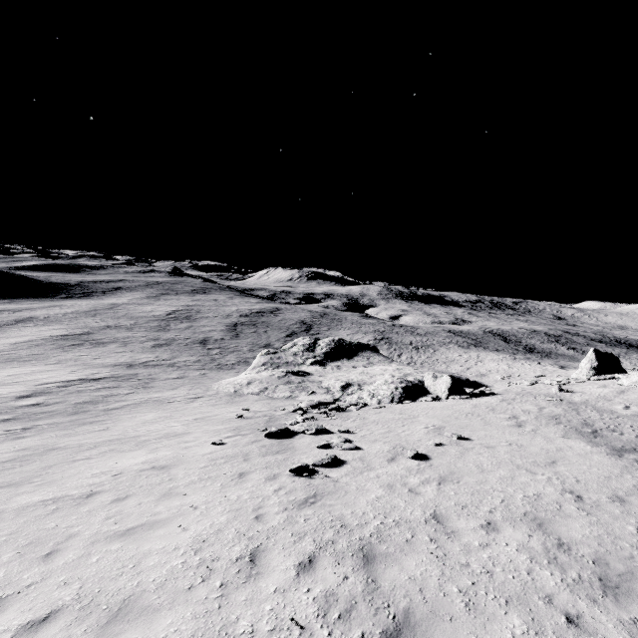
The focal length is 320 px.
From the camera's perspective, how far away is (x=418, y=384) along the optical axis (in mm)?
27188

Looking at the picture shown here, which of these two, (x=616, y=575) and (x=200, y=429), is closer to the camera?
(x=616, y=575)

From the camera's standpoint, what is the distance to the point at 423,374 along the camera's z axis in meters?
33.0

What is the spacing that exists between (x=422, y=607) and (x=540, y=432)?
1210 centimetres

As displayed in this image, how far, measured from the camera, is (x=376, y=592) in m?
5.19

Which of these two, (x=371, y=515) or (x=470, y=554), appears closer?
(x=470, y=554)

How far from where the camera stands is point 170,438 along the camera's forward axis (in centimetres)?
1477

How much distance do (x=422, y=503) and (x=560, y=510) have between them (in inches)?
127

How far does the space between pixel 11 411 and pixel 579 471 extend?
2884 cm

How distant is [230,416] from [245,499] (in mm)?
11738

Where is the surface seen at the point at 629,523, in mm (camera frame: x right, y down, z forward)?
(6970, 4598, 7160)

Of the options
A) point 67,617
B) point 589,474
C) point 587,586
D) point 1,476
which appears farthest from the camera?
point 1,476

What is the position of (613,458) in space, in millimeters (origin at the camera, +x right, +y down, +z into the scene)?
(10064, 4751, 10898)

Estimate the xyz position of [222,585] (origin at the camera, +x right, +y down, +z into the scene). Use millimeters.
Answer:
(-1632, 4523, 5410)

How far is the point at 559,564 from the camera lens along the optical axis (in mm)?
5855

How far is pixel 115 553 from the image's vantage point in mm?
6355

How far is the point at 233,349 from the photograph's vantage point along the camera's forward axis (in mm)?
56562

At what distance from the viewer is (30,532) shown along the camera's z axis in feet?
23.6

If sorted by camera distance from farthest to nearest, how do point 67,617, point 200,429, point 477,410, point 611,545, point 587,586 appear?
1. point 477,410
2. point 200,429
3. point 611,545
4. point 587,586
5. point 67,617

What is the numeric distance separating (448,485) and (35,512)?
35.6 ft

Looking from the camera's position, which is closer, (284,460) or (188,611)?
(188,611)

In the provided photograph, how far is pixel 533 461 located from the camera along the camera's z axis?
10.7 meters

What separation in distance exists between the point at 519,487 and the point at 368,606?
613cm
